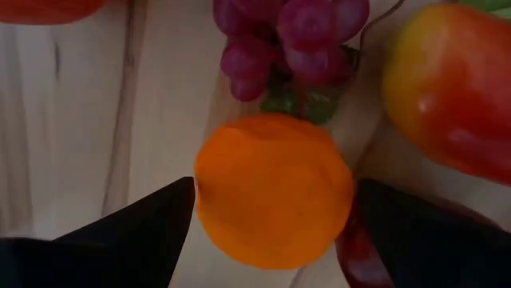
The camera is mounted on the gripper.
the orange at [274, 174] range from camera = 3.7 inches
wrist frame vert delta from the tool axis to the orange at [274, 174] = 0.5 inches up
